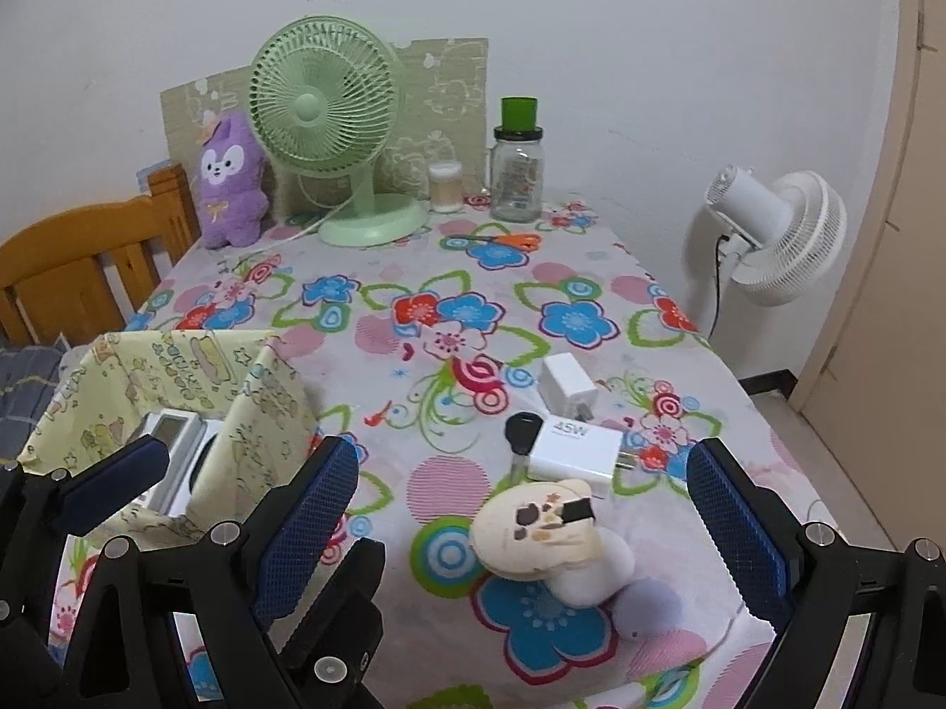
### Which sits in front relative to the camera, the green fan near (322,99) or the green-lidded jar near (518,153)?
the green fan

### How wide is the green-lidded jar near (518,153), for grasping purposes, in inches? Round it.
around 3 inches

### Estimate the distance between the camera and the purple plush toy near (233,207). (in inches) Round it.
around 22 inches

